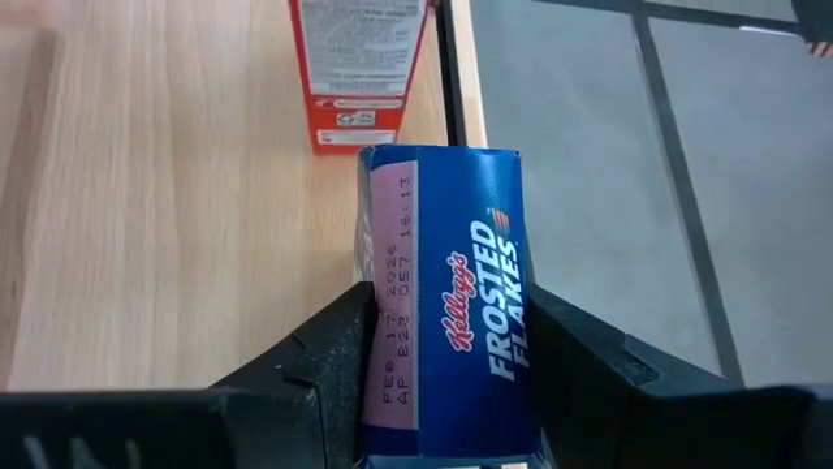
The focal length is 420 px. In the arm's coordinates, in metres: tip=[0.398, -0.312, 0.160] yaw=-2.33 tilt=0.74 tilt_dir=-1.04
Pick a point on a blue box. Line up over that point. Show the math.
Blue box: at (449, 306)
Where the gripper would land: (456, 303)
Error right in the picture ≈ -0.010 m
Error up in the picture ≈ -0.005 m
Picture right, in the arm's axes = (cos(yaw), sin(yaw)) = (cos(-2.33), sin(-2.33)) = (-0.688, -0.725)
Picture up, in the arm's axes = (-sin(yaw), cos(yaw)) = (0.725, -0.688)
Move = error right × picture right + error up × picture up = -0.010 × (-0.688, -0.725) + (-0.005) × (0.725, -0.688) = (0.003, 0.011) m
Target = tip + move = (0.398, -0.312) + (0.003, 0.011) = (0.401, -0.301) m
Distance to move = √(0.003² + 0.011²) = 0.011 m
Lined up before the move (within 0.02 m)? 0.011 < 0.02, so yes
